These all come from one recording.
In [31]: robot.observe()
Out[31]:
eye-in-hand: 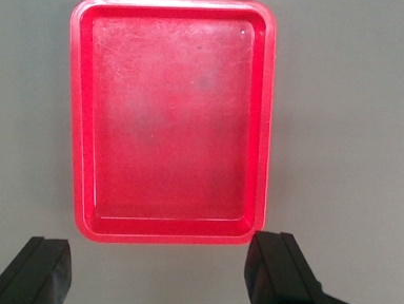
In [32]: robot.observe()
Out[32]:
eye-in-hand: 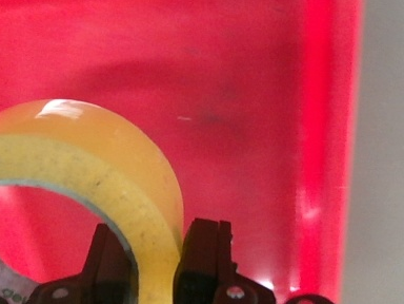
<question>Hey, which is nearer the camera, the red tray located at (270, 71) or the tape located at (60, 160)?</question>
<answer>tape</answer>
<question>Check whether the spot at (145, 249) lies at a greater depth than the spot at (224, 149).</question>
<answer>No</answer>
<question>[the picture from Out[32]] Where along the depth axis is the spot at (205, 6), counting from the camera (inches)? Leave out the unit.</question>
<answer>9.7</answer>
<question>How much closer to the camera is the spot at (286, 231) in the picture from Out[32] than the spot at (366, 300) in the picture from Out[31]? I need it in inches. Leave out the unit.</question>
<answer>12.6</answer>
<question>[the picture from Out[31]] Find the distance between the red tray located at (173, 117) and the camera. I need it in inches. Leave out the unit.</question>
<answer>22.3</answer>
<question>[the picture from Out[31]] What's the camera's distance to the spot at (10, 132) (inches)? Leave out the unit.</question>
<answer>22.1</answer>
